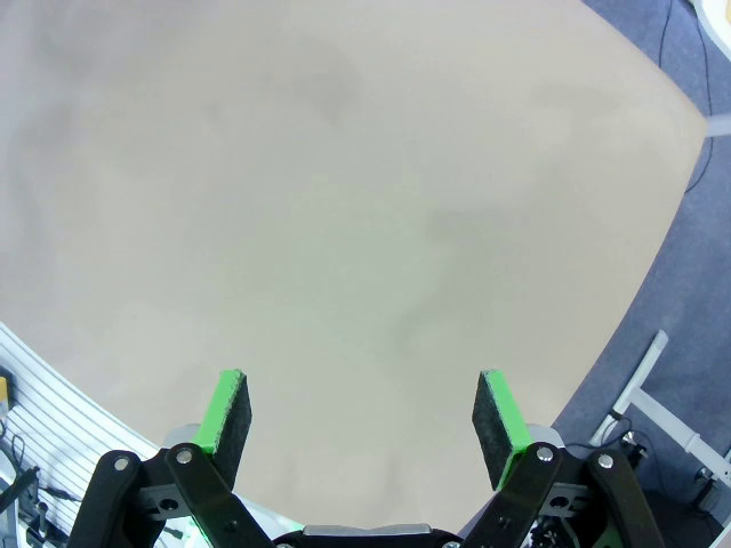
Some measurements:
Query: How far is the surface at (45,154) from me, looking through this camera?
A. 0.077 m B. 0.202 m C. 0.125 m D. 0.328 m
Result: D
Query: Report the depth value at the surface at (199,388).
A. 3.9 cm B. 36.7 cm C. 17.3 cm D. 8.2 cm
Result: B
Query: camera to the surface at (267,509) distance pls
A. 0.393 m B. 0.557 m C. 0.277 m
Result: A
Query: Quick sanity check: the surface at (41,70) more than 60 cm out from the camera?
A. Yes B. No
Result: B
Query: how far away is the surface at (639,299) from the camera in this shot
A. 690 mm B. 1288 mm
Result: B
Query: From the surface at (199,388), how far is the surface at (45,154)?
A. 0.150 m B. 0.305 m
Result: B
